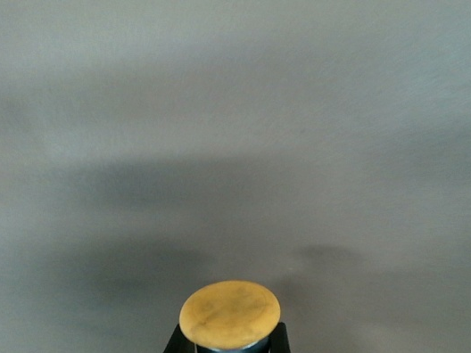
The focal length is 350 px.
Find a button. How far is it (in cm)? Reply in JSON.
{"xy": [230, 316], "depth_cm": 13.8}
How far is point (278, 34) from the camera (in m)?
0.183
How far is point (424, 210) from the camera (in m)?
0.191
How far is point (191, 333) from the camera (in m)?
0.132
